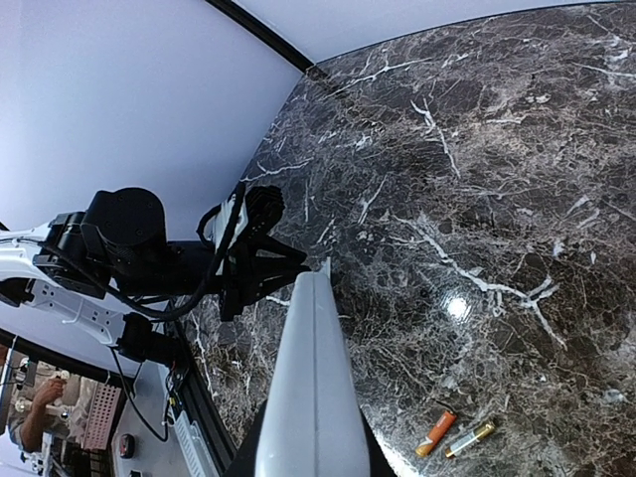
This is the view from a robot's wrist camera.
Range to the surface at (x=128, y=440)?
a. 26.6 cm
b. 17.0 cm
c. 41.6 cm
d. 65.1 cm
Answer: d
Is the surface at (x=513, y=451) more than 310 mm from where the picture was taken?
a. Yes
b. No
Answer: b
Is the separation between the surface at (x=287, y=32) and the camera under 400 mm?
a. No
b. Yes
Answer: a
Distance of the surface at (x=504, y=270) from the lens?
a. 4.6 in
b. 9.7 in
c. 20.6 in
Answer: b
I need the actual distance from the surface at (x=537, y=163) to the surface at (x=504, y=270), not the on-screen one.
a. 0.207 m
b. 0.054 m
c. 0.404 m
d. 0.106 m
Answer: d
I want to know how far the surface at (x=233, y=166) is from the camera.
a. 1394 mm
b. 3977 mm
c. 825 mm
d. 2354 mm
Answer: c
